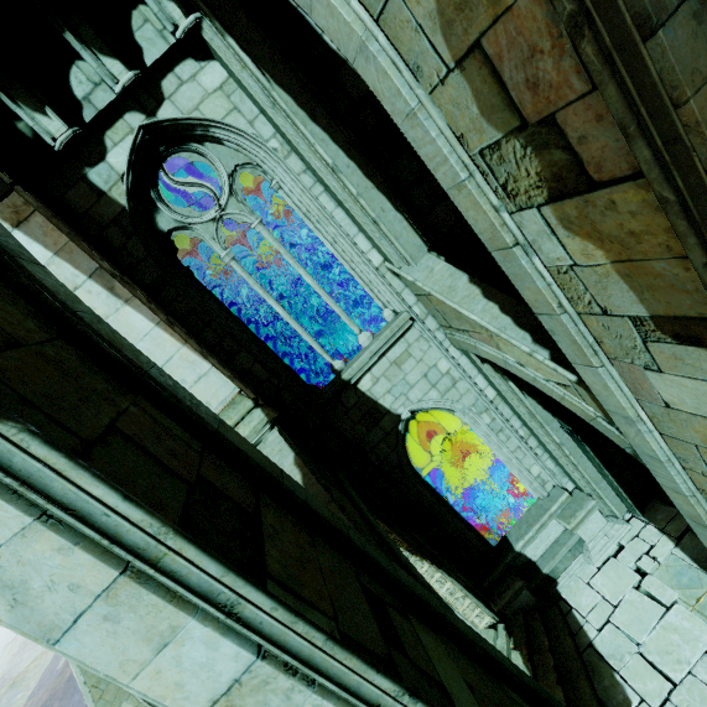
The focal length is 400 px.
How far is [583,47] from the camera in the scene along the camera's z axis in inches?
88.6

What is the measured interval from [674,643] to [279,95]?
1222 centimetres

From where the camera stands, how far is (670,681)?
7403 mm

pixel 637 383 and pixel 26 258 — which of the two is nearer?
pixel 26 258

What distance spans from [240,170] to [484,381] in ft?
21.2

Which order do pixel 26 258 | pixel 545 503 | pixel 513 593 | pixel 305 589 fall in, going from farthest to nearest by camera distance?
pixel 545 503 > pixel 513 593 > pixel 26 258 > pixel 305 589

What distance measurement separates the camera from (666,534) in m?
9.02

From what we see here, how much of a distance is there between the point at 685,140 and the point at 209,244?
21.7 ft

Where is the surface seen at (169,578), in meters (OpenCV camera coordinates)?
(-0.92, 1.12, 1.92)

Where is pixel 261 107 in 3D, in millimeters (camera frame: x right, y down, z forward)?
(-1498, -3999, 6512)

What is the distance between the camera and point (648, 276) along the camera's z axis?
127 inches

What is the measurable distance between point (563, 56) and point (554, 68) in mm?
98

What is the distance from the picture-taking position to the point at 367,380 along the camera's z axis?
26.7 ft

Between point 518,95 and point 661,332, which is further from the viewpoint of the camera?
point 661,332

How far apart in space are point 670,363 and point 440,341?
459 centimetres

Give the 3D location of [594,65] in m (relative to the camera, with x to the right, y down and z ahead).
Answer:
(1.34, -1.60, 2.28)

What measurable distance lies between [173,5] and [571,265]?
6595mm

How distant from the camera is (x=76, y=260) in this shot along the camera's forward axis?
5966 mm

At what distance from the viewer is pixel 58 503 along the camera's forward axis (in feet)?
5.77

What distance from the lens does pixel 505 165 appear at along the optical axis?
3.45 m

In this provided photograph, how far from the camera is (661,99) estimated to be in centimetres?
232

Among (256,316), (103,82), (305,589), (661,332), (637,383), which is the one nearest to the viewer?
(305,589)

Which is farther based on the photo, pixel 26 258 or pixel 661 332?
pixel 661 332
